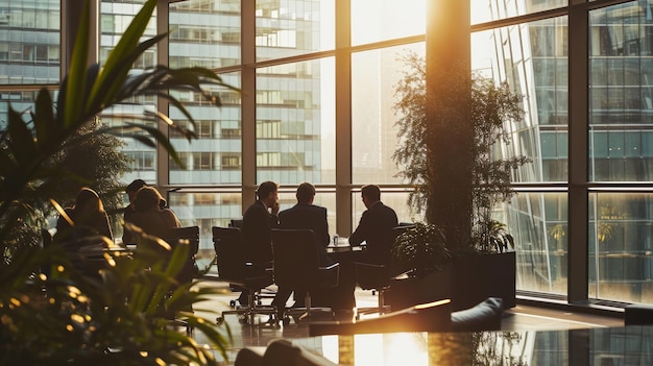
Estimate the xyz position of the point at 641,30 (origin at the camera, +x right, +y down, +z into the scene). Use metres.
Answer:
(3.20, -1.55, 9.32)

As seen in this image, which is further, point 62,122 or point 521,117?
point 521,117

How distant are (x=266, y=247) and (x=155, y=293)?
22.0ft

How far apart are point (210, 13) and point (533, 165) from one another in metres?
6.00

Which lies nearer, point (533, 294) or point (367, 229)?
point (367, 229)

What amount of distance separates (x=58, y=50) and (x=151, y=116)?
13.7 meters

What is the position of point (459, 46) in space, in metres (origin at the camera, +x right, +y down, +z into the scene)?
(1.41, -1.45, 9.71)

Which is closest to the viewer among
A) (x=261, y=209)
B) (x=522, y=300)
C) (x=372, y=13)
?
(x=261, y=209)

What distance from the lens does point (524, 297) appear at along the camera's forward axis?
33.6ft

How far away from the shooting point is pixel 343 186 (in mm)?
12281

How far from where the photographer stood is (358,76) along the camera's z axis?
12.2m

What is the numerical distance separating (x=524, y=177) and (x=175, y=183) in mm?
6025

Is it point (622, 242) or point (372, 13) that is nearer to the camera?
point (622, 242)

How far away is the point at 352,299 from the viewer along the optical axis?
30.9 ft

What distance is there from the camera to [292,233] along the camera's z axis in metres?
8.01

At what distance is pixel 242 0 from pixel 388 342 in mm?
11261

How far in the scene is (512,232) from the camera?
10.5m

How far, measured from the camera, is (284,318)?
28.7 ft

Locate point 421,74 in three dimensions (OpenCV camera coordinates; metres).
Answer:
(0.97, -1.11, 9.36)

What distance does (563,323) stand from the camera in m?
8.80

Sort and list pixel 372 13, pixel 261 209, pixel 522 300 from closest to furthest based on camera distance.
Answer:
1. pixel 261 209
2. pixel 522 300
3. pixel 372 13

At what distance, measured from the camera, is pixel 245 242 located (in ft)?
28.7

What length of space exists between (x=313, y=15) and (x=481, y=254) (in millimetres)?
5153
